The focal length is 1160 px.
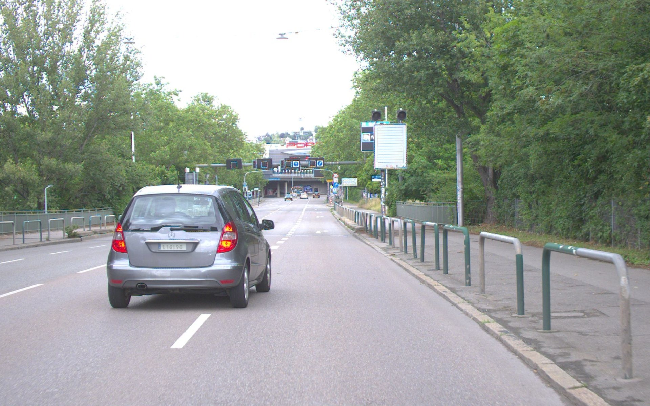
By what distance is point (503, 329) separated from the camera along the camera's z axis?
12155 mm

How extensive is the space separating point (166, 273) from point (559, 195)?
25087mm

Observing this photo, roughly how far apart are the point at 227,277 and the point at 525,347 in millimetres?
4070

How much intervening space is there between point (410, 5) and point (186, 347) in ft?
114

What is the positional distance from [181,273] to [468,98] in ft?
112

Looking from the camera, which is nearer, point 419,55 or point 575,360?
point 575,360

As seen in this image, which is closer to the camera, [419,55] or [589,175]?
[589,175]

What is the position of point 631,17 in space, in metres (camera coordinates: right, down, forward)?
(7.01, -4.09, 26.38)

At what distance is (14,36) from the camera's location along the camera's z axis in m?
79.9

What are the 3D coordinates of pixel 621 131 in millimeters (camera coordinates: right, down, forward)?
(7022, -1584, 27320)

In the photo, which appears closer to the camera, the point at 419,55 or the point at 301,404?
the point at 301,404

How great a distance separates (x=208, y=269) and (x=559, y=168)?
23.1 meters

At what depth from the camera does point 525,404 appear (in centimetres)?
825

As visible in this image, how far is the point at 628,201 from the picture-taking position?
1119 inches

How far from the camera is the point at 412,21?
46908mm

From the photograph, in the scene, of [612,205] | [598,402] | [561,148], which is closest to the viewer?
[598,402]

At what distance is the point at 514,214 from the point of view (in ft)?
153

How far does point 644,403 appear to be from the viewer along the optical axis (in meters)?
7.95

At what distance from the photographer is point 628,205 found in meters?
28.4

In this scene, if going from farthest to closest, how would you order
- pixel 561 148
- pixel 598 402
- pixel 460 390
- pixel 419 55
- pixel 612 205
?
pixel 419 55 > pixel 561 148 > pixel 612 205 > pixel 460 390 > pixel 598 402

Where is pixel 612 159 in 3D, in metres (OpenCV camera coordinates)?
(7.66, -1.04, 30.65)

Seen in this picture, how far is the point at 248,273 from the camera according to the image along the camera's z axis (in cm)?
1425

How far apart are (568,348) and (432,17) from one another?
120 feet
